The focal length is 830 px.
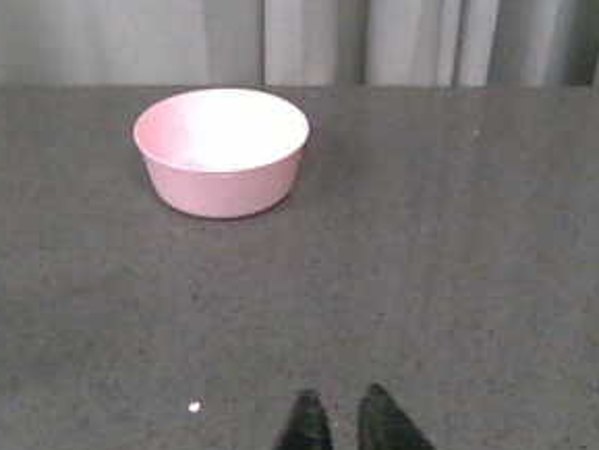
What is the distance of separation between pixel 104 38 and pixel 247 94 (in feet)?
0.61

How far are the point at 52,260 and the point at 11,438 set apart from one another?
0.487 ft

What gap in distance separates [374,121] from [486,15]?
13.2 centimetres

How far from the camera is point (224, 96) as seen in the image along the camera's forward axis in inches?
24.70

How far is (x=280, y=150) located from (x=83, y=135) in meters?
0.17

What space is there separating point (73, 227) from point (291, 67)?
0.28m

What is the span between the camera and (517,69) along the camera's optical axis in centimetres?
76.5

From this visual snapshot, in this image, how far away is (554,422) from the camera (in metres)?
0.41

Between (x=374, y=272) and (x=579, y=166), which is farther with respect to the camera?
(x=579, y=166)

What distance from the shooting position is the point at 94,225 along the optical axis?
0.55 meters

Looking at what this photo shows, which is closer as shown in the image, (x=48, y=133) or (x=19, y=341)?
(x=19, y=341)

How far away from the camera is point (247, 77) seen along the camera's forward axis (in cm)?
75.3

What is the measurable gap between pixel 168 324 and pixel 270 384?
0.07 m

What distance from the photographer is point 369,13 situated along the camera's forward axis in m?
0.72

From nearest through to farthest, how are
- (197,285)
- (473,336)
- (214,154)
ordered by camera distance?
(473,336)
(197,285)
(214,154)

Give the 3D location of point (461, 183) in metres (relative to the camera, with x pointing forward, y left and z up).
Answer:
(0.605, -0.117, 0.030)

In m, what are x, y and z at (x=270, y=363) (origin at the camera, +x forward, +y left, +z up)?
(0.440, 0.016, -0.074)

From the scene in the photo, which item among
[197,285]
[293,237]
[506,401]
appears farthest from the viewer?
[293,237]

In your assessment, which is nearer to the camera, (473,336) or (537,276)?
(473,336)

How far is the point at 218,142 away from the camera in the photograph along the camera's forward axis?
62.6 centimetres

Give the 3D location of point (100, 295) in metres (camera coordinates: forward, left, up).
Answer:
(0.485, 0.118, -0.042)

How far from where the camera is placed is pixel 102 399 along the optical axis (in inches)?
16.35

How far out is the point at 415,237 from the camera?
0.55 metres
